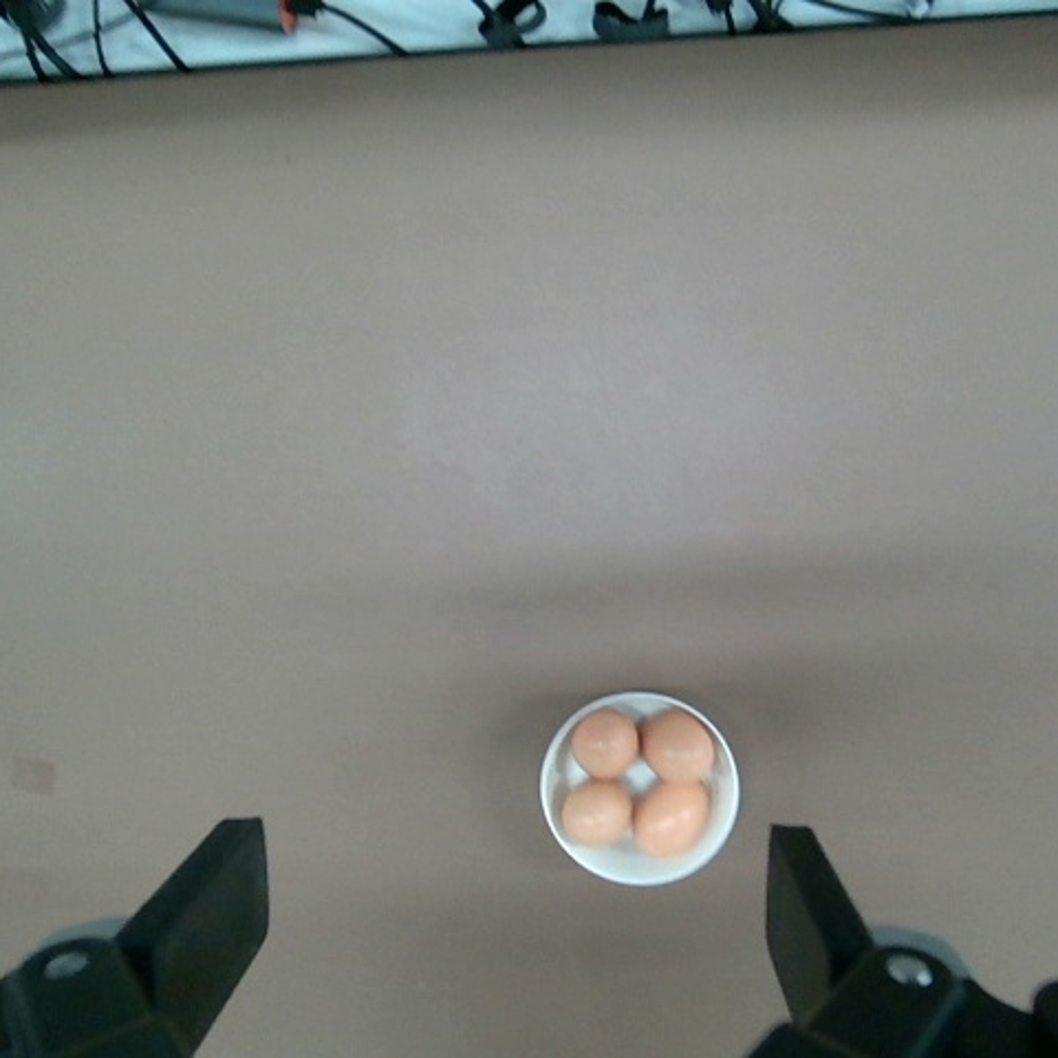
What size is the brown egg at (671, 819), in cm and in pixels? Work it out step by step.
True size ≈ 4.4 cm
Opposite edges: (633, 819), (706, 819)
Apparent size = 706 - 633 = 73 px
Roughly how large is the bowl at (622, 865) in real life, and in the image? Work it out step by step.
True size ≈ 12.2 cm
Opposite edges: (541, 789), (739, 789)
Apparent size = 739 - 541 = 198 px
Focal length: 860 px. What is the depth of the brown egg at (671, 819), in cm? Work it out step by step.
Distance = focal length * true size / apparent size = 860 * 4.4 / 73 = 51.8 cm
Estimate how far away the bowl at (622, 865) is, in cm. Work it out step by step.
Distance = focal length * true size / apparent size = 860 * 12.2 / 198 = 53.0 cm
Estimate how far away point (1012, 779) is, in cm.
55.6
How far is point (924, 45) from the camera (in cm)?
52.7
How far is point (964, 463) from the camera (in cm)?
54.3
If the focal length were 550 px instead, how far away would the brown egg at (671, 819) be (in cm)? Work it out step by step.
Distance = focal length * true size / apparent size = 550 * 4.4 / 73 = 33.2 cm
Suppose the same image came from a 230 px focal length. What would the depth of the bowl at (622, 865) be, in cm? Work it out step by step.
Distance = focal length * true size / apparent size = 230 * 12.2 / 198 = 14.2 cm
